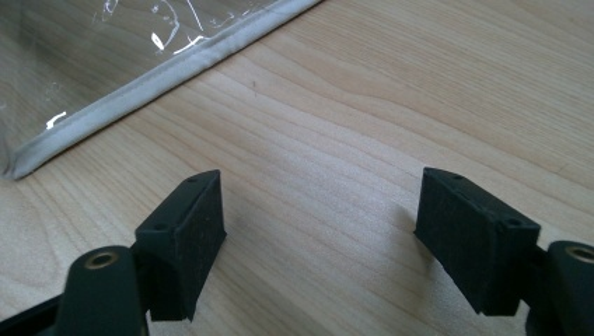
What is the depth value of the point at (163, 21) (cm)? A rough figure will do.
16 centimeters
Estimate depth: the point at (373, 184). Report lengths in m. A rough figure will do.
0.12 meters
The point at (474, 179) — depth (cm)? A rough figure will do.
12 centimeters
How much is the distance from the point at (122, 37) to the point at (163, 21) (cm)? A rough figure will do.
2 centimeters
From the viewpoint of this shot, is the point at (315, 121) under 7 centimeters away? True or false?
False
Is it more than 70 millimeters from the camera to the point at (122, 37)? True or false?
True
